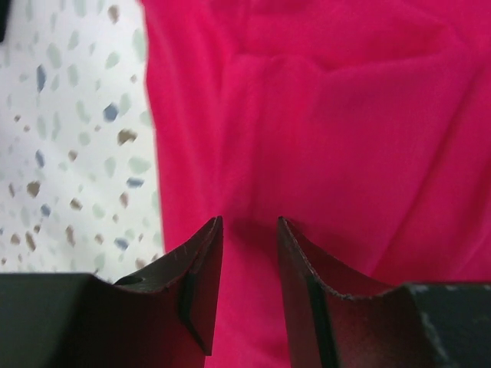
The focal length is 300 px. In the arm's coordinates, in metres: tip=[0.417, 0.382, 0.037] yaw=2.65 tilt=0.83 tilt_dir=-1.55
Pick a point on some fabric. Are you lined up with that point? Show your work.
Fabric: pixel (333, 115)
Spot straight below the gripper: (256, 221)
Gap right in the image: about 0.037 m
Gap up in the image: about 0.052 m
Image right, in the arm's axes = (cos(yaw), sin(yaw)) = (cos(2.65), sin(2.65)) = (-0.882, 0.472)
Image up, in the arm's axes = (-sin(yaw), cos(yaw)) = (-0.472, -0.882)
Move = gap right * image right + gap up * image up = 0.037 * (-0.882, 0.472) + 0.052 * (-0.472, -0.882) = (-0.057, -0.028) m
Target = tip + move = (0.417, 0.382) + (-0.057, -0.028) = (0.360, 0.354) m
Distance to move = sqrt((-0.057)^2 + (-0.028)^2) = 0.064 m
Lined up (within 0.02 m)? 0.064 >= 0.02, so no
